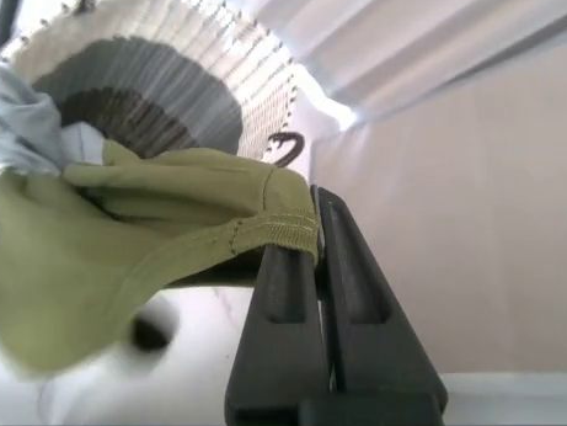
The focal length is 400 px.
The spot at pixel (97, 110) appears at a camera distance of 33 in.
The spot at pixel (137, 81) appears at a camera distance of 31 in.
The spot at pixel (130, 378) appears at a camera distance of 32 in.
